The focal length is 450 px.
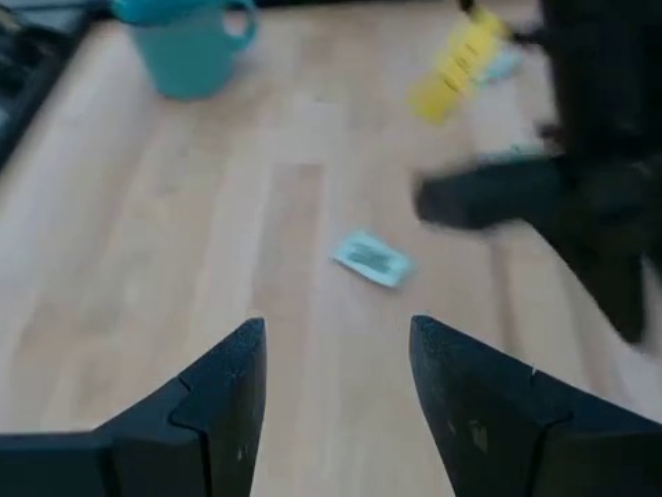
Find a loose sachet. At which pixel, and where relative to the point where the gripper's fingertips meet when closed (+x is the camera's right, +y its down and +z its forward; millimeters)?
(373, 258), offset (32, -12, 255)

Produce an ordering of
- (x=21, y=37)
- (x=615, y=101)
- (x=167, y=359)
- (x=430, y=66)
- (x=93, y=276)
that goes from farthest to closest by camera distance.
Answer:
(x=21, y=37) → (x=430, y=66) → (x=93, y=276) → (x=167, y=359) → (x=615, y=101)

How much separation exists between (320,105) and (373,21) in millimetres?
166

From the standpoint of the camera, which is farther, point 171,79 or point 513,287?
point 171,79

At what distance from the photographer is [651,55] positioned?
0.532 ft

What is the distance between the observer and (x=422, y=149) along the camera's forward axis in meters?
0.43

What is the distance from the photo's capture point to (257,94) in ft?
1.64

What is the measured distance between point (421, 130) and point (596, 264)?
0.911 ft

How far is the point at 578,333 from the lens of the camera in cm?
32.3

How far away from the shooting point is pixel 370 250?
370 mm

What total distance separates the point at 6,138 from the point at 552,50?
21.11 inches

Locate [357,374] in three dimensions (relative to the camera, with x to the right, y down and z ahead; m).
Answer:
(0.018, 0.089, 0.315)

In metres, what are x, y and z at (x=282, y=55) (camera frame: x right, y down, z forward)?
(-0.060, -0.232, 0.536)

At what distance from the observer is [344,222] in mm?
390

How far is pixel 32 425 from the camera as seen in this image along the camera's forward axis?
0.30m

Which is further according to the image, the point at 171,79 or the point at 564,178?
the point at 171,79

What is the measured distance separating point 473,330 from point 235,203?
0.759 feet

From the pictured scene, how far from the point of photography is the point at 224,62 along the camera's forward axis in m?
0.50
